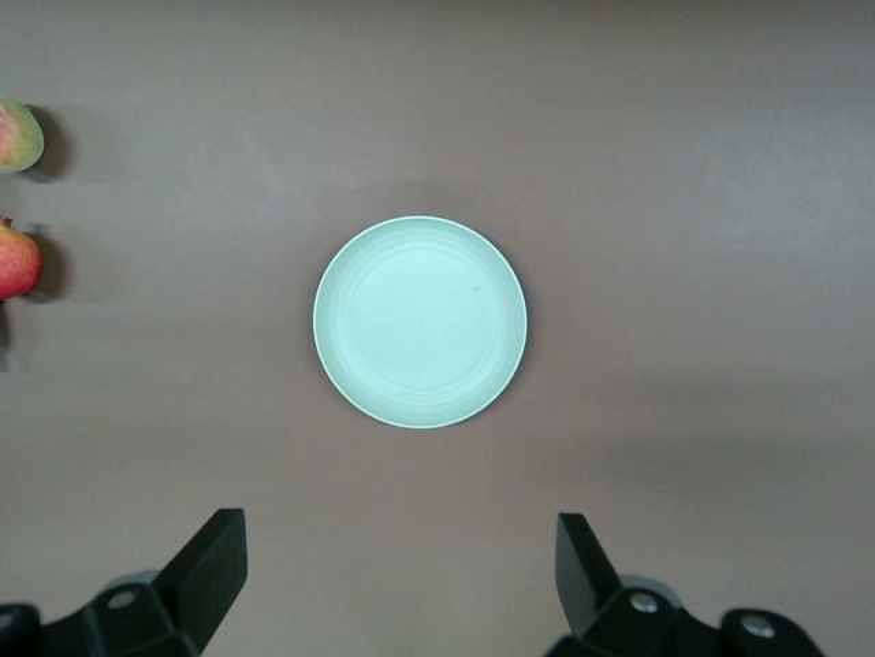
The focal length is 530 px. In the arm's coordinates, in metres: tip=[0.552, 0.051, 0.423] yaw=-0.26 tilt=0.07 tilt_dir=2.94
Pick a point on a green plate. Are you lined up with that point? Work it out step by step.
Green plate: at (421, 323)
Going straight down, the gripper lands at: (455, 339)
Error right in the picture ≈ -0.037 m
Error up in the picture ≈ 0.017 m
Picture right, in the arm's axes = (cos(yaw), sin(yaw)) = (cos(-0.26), sin(-0.26)) = (0.966, -0.257)
Picture up, in the arm's axes = (-sin(yaw), cos(yaw)) = (0.257, 0.966)
Move = error right · picture right + error up · picture up = -0.037 · (0.966, -0.257) + 0.017 · (0.257, 0.966) = (-0.031, 0.026) m
Goal = tip + move = (0.552, 0.051) + (-0.031, 0.026) = (0.521, 0.077) m
Length of the move = √((-0.031)² + 0.026²) = 0.040 m
Lined up (within 0.02 m)? 0.040 ≥ 0.02, so no
